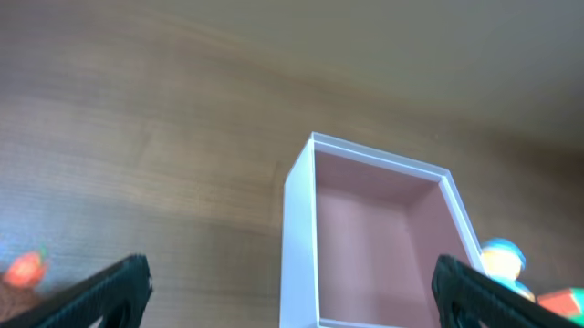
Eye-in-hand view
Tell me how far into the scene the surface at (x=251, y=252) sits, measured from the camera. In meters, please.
about 0.320 meters

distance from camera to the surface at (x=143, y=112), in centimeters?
about 38.9 centimeters

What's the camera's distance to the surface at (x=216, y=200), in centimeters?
about 34.4 centimeters

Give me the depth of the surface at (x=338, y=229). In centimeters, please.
about 37.9 centimeters

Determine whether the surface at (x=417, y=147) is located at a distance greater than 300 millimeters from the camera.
yes

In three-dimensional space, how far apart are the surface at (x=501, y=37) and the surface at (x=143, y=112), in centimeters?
about 64.2 centimeters

